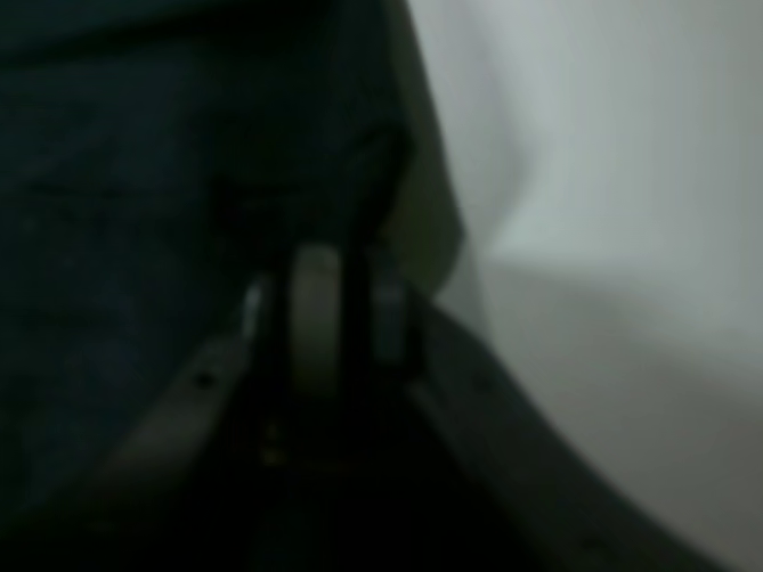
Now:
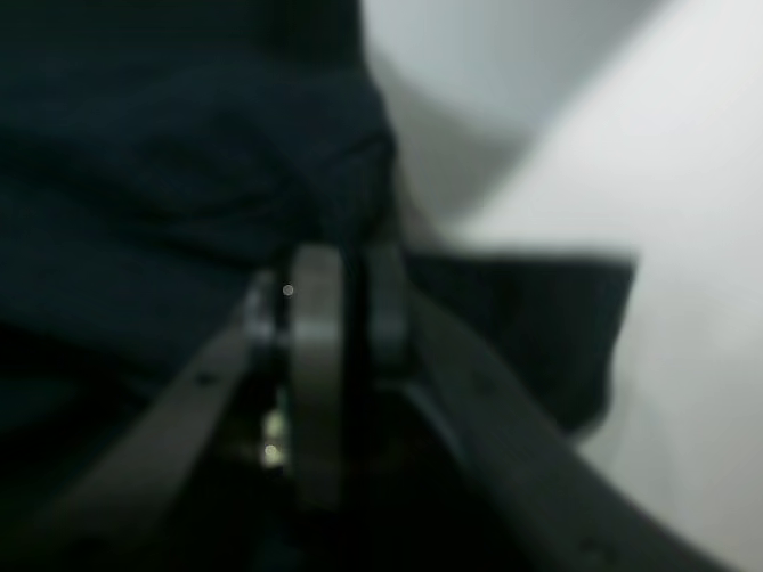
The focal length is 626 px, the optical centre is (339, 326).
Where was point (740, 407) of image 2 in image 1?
out of view
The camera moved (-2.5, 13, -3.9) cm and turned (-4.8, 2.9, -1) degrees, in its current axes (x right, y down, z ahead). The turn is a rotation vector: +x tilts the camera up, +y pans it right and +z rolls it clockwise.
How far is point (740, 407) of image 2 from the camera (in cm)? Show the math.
Match in image 1: out of view, so can't triangulate
Estimated depth: about 15.8 cm
